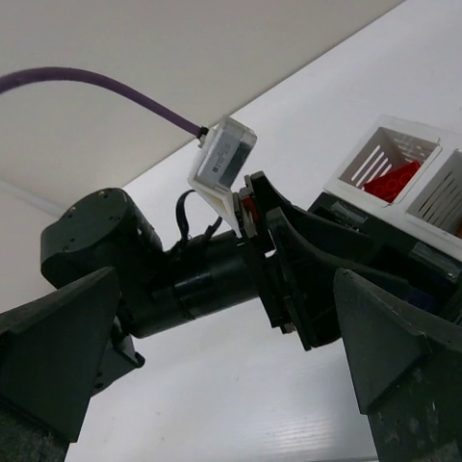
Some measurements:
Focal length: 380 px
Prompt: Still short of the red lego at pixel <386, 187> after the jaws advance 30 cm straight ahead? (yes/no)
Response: No

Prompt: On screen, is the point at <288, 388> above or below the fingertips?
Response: Below

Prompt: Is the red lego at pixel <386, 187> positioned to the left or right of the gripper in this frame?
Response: right

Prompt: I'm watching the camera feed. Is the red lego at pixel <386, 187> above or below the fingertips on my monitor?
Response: Above

